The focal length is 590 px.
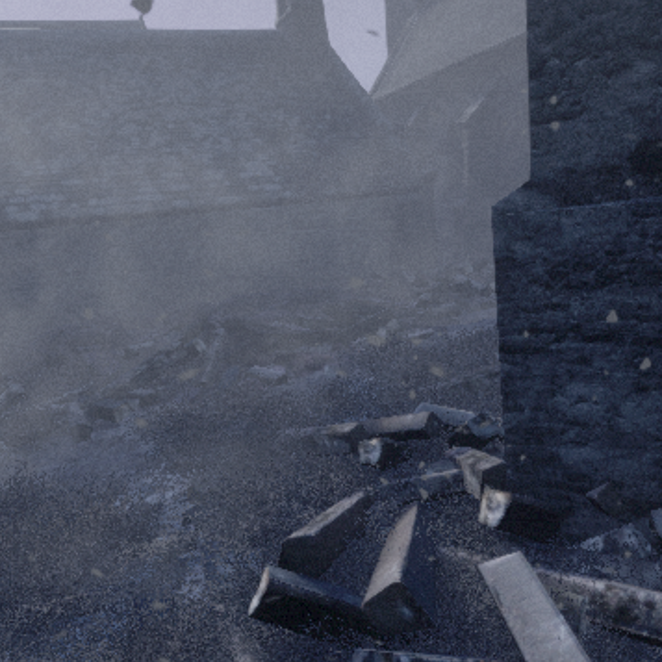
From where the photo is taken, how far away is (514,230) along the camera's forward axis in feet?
10.9

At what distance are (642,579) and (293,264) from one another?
48.2 ft

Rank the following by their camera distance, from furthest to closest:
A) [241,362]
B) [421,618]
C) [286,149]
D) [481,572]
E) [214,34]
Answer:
[214,34], [286,149], [241,362], [481,572], [421,618]

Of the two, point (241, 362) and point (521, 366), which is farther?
point (241, 362)

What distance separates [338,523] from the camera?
3459 mm

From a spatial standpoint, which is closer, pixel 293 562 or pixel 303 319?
pixel 293 562

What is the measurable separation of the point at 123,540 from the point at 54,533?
56cm

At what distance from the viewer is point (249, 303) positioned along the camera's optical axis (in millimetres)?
12886

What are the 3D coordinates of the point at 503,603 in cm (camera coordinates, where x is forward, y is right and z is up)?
(274, 79, -126)

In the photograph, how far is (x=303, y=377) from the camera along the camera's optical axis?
28.2 ft

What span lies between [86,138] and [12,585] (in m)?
15.5

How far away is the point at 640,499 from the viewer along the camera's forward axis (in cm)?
331

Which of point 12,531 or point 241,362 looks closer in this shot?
point 12,531

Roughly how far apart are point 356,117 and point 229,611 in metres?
18.7

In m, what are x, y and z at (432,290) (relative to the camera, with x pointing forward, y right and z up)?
(13.53, 2.28, 0.90)

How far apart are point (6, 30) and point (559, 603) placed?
22.5 metres

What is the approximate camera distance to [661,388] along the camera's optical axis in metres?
3.14

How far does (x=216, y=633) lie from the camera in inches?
117

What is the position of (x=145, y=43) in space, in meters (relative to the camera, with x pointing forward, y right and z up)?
(20.08, -6.31, 9.71)

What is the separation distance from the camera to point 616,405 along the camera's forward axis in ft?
10.7

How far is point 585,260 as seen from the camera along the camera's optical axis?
10.5 ft

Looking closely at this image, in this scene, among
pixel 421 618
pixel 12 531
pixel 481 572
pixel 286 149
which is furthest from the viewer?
pixel 286 149

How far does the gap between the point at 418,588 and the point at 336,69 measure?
21.2m
